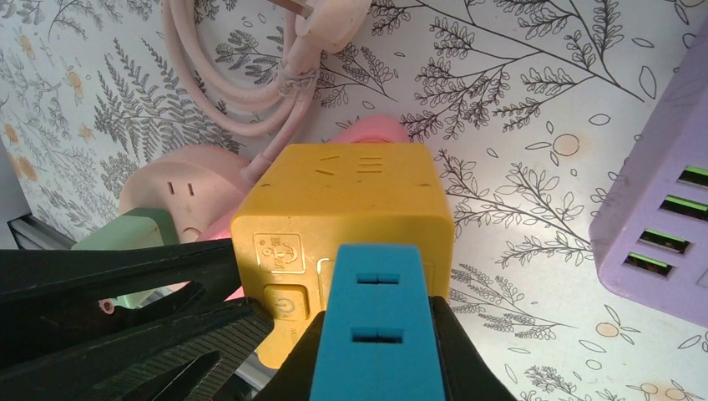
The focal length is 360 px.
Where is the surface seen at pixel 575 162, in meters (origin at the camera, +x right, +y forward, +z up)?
(0.087, 0.140, 0.016)

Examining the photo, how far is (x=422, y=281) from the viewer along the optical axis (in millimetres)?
75

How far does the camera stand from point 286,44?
167 millimetres

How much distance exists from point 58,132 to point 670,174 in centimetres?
42.8

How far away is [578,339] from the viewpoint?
17.1 centimetres

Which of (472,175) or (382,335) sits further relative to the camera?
(472,175)

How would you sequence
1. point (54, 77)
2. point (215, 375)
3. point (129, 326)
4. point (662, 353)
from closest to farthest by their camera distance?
point (215, 375), point (129, 326), point (662, 353), point (54, 77)

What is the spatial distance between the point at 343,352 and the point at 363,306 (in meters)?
0.011

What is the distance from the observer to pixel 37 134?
1.122ft

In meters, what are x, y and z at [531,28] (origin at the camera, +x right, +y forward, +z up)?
(0.064, 0.129, 0.064)

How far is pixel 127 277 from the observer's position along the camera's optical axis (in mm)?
103

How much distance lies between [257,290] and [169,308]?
0.045 m

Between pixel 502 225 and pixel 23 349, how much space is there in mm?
181

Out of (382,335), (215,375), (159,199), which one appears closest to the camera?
(382,335)

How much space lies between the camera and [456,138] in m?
0.158

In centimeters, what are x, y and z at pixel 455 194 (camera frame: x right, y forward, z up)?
(4.7, 16.9, 0.4)

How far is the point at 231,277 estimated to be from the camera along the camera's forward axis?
0.391 feet

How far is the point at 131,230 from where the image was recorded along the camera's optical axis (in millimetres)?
198

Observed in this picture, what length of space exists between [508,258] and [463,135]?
0.063m

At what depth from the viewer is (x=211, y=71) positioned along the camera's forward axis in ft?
0.678

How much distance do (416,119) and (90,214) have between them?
36.2 cm

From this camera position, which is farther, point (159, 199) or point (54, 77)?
point (54, 77)

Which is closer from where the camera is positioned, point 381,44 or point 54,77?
point 381,44
